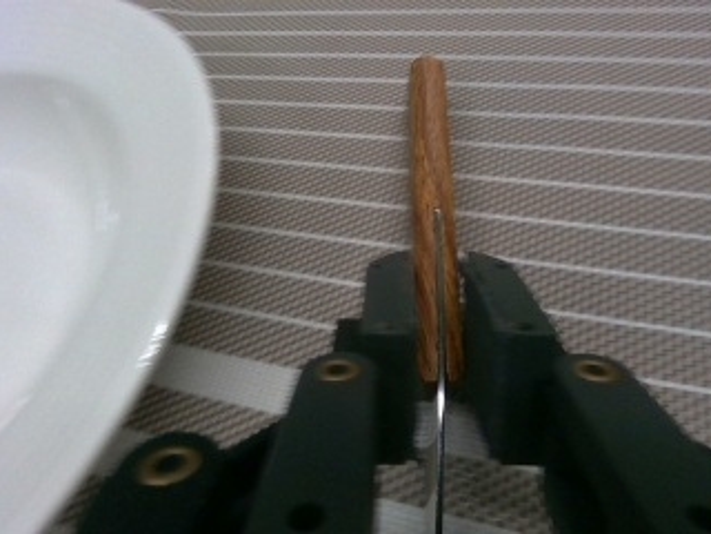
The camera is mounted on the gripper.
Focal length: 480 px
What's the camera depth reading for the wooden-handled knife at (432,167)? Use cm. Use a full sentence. The camera's distance to the wooden-handled knife at (432,167) comes out to 10.4 cm.
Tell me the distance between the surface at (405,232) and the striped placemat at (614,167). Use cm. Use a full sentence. The striped placemat at (614,167) lies at a distance from the surface at (405,232) of about 5.9 cm.
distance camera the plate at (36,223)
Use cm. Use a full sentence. The z-distance from the camera to the plate at (36,223) is 15.8 cm.
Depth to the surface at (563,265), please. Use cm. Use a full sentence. In this image, the depth of the surface at (563,265) is roughly 11.5 cm.
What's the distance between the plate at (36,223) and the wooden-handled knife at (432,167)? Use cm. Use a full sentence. Going straight from the plate at (36,223) to the wooden-handled knife at (432,167) covers 12.8 cm.
